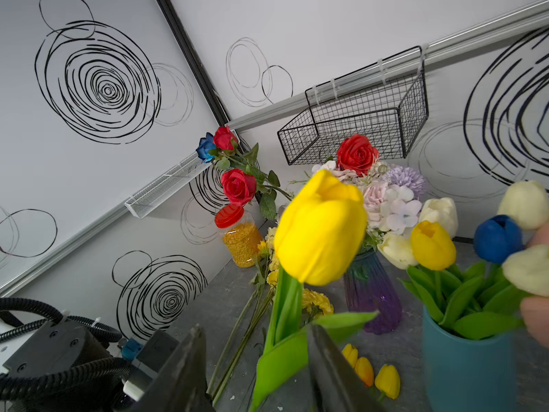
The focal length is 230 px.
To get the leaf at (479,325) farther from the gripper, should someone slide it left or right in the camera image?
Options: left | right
right
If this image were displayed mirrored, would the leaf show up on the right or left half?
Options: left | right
left
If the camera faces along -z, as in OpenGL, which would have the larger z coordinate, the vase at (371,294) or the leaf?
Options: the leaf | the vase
the leaf
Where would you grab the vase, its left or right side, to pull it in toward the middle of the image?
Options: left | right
left
